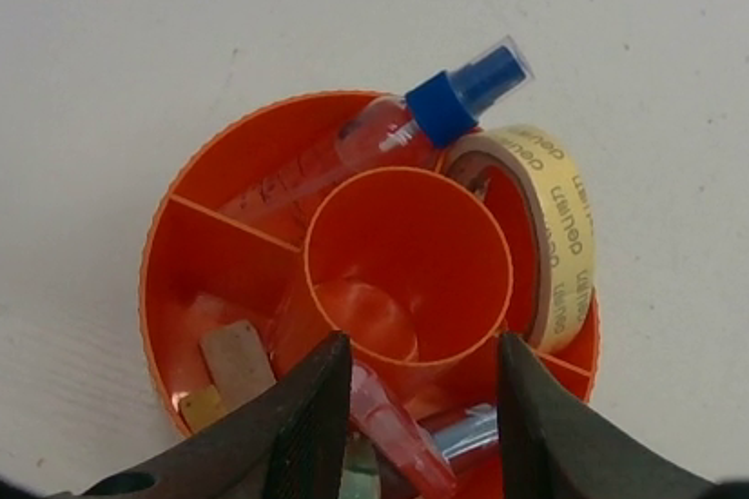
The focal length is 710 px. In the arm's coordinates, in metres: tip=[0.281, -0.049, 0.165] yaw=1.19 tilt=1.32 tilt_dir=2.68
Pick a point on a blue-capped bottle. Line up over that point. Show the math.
Blue-capped bottle: at (401, 129)
Spot straight below the gripper: (374, 430)
Error right in the picture ≈ 0.005 m
Error up in the picture ≈ 0.101 m
Picture right, in the arm's axes = (cos(yaw), sin(yaw)) = (cos(1.19), sin(1.19)) = (0.372, 0.928)
Picture up, in the arm's axes = (-sin(yaw), cos(yaw)) = (-0.928, 0.372)
Move = error right · picture right + error up · picture up = 0.005 · (0.372, 0.928) + 0.101 · (-0.928, 0.372) = (-0.092, 0.042) m
Goal = tip + move = (0.281, -0.049) + (-0.092, 0.042) = (0.189, -0.007) m
Distance to move = √((-0.092)² + 0.042²) = 0.101 m
Lined up before the move (within 0.02 m)? 0.101 ≥ 0.02, so no
